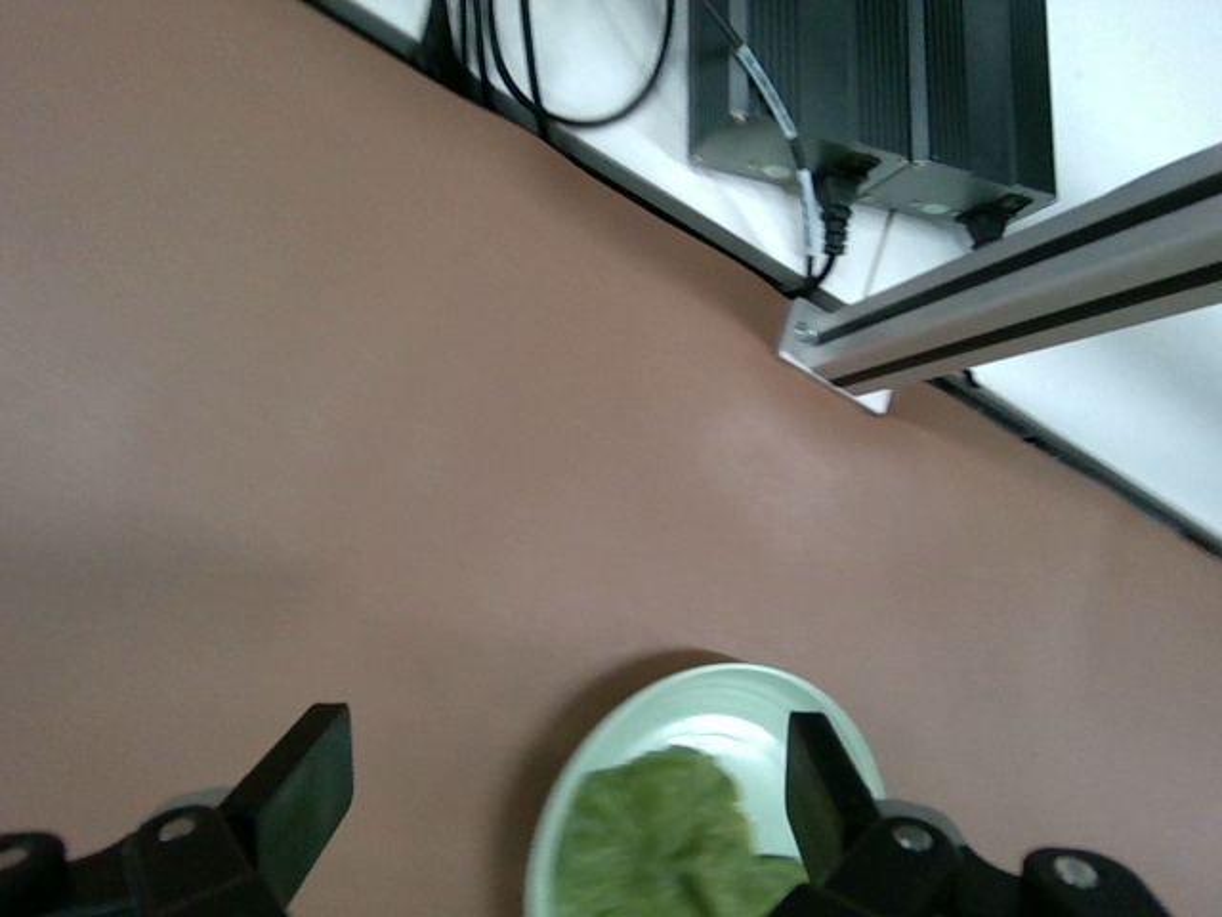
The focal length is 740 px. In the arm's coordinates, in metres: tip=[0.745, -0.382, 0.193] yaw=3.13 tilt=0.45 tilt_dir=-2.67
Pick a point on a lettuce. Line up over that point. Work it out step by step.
Lettuce: at (659, 841)
Going straight down, the gripper lands at: (431, 649)
Error right in the picture ≈ 0.109 m
Error up in the picture ≈ -0.098 m
Picture right, in the arm's axes = (cos(yaw), sin(yaw)) = (cos(3.13), sin(3.13)) = (-1.000, 0.012)
Picture up, in the arm's axes = (-sin(yaw), cos(yaw)) = (-0.012, -1.000)
Move = error right · picture right + error up · picture up = 0.109 · (-1.000, 0.012) + (-0.098) · (-0.012, -1.000) = (-0.108, 0.099) m
Goal = tip + move = (0.745, -0.382) + (-0.108, 0.099) = (0.637, -0.283) m
Distance to move = √((-0.108)² + 0.099²) = 0.147 m
Lined up before the move (within 0.02 m)? 0.147 ≥ 0.02, so no
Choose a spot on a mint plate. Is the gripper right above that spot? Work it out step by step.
Mint plate: at (745, 709)
Going straight down, the gripper lands at: (431, 649)
Error right in the picture ≈ 0.160 m
Error up in the picture ≈ -0.040 m
Picture right, in the arm's axes = (cos(yaw), sin(yaw)) = (cos(3.13), sin(3.13)) = (-1.000, 0.012)
Picture up, in the arm's axes = (-sin(yaw), cos(yaw)) = (-0.012, -1.000)
Move = error right · picture right + error up · picture up = 0.160 · (-1.000, 0.012) + (-0.040) · (-0.012, -1.000) = (-0.160, 0.042) m
Goal = tip + move = (0.745, -0.382) + (-0.160, 0.042) = (0.585, -0.340) m
Distance to move = √((-0.160)² + 0.042²) = 0.165 m
Lined up (within 0.02 m)? 0.165 ≥ 0.02, so no
